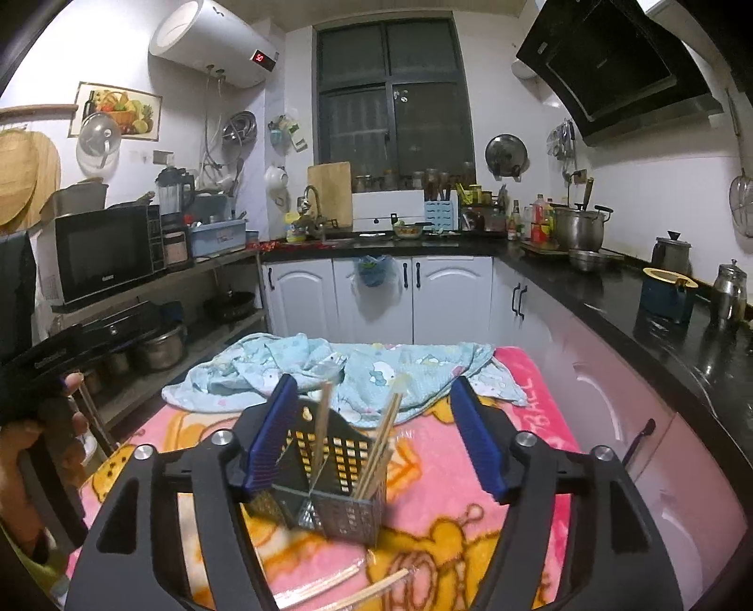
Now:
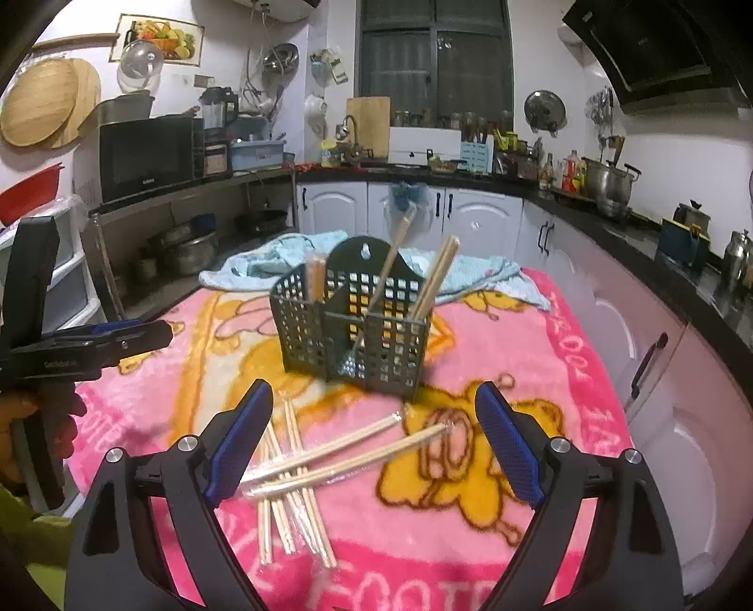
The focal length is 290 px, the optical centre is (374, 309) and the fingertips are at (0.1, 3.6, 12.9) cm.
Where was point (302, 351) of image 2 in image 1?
[261, 505]
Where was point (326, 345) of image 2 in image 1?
[281, 506]
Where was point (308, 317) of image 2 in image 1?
[257, 491]
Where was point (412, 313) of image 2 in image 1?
[359, 487]
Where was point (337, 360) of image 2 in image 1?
[295, 513]
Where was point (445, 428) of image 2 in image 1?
[409, 573]
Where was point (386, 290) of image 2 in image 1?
[334, 448]
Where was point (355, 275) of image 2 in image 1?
[301, 433]
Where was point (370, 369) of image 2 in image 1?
[328, 526]
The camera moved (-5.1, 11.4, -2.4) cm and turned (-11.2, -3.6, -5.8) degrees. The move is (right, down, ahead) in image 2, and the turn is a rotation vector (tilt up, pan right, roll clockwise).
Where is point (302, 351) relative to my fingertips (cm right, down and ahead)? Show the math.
Same point in image 1: (261, 505)
Lens distortion: too large to triangulate
Depth by eye ≈ 34.0 cm
Right of the camera ≈ -8.6 cm
Down from the camera ≈ 5.2 cm
From the fingertips = (right, down, depth) − fingertips = (-8.6, 5.2, 34.0) − (0.1, 3.6, 12.9) = (-8.7, 1.6, 21.1) cm
Between the fingers? no
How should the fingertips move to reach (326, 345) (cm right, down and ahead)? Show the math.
Same point in image 1: (281, 506)
Lens distortion: too large to triangulate
Depth by eye ≈ 32.1 cm
Right of the camera = (x − centre x) × depth ÷ focal length = (326 − 374) × 32.1 ÷ 290 = -5.3 cm
Down from the camera = (y − centre y) × depth ÷ focal length = (345 − 309) × 32.1 ÷ 290 = 4.0 cm
From the fingertips = (right, down, depth) − fingertips = (-5.3, 4.0, 32.1) − (0.1, 3.6, 12.9) = (-5.4, 0.4, 19.2) cm
Between the fingers? no
